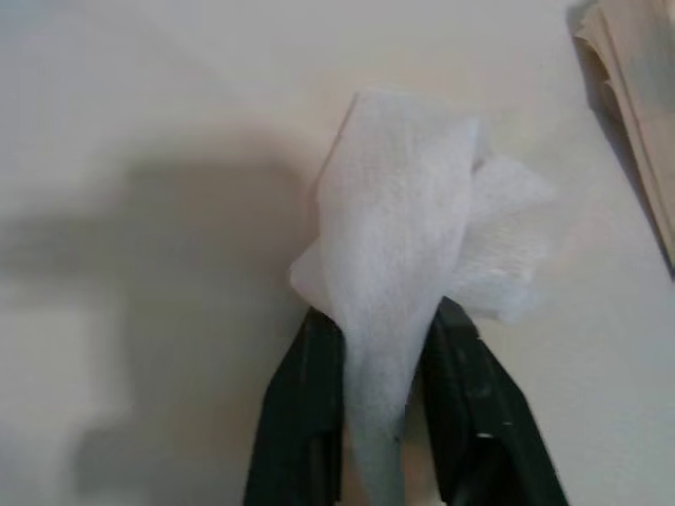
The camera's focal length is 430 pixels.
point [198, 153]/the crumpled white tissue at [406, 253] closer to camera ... The crumpled white tissue at [406, 253].
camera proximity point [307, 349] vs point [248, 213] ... Point [307, 349].
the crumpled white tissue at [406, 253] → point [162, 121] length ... 2.6 in.
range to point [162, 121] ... 4.0 in.
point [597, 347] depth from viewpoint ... 4.1 in.
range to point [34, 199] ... 3.6 in.
